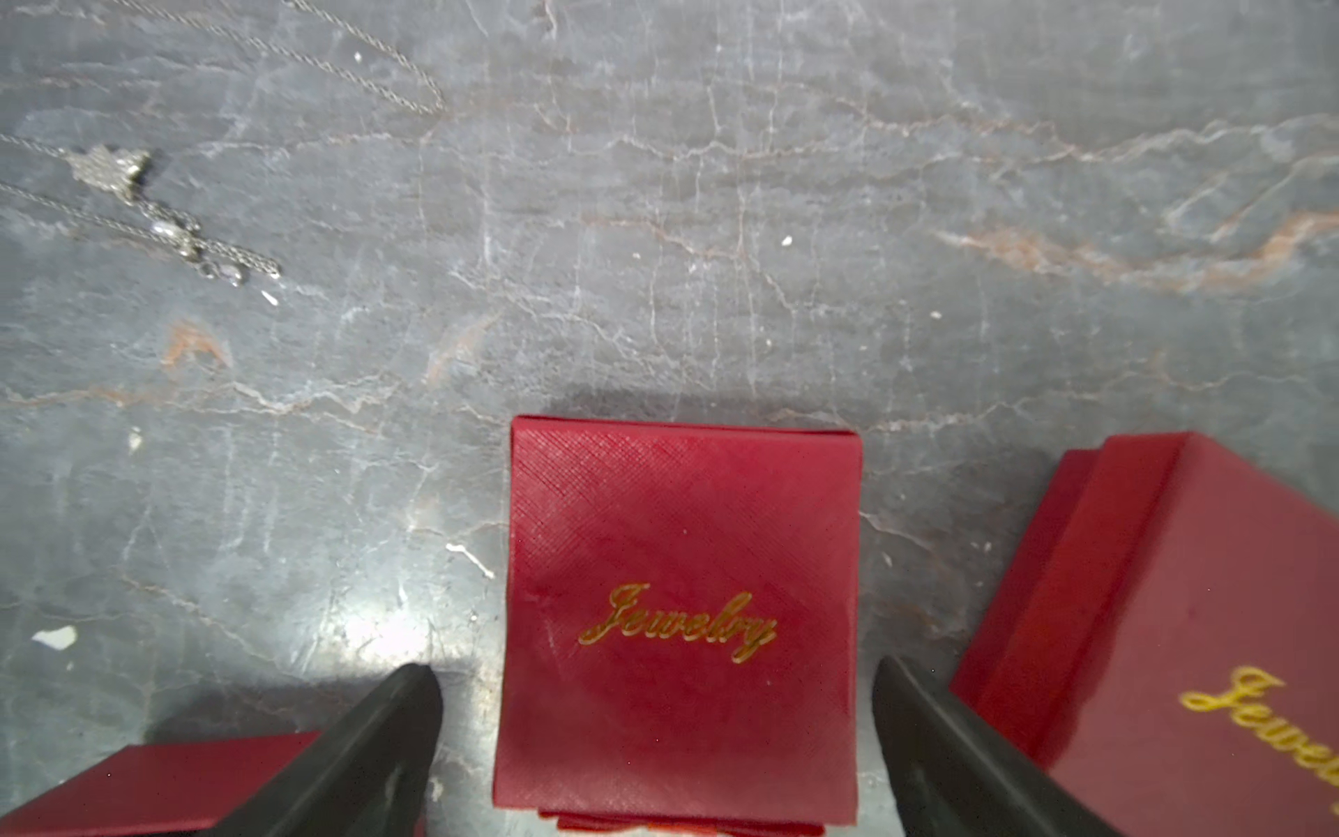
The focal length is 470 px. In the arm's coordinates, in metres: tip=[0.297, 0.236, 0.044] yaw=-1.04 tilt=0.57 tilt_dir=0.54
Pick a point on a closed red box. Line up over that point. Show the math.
Closed red box: at (680, 566)
Going straight down, the gripper lands at: (658, 663)
Error right in the picture ≈ 0.005 m
Error up in the picture ≈ 0.020 m
Picture right, in the arm's axes = (cos(yaw), sin(yaw)) = (cos(-1.04), sin(-1.04)) = (0.506, -0.862)
Picture up, in the arm's axes = (-sin(yaw), cos(yaw)) = (0.862, 0.506)
Move = error right × picture right + error up × picture up = 0.005 × (0.506, -0.862) + 0.020 × (0.862, 0.506) = (0.020, 0.006) m
Target = tip + move = (0.297, 0.236) + (0.020, 0.006) = (0.317, 0.242) m
Length of the move = √(0.020² + 0.006²) = 0.021 m
Lined up before the move (within 0.02 m)? 0.021 ≥ 0.02, so no
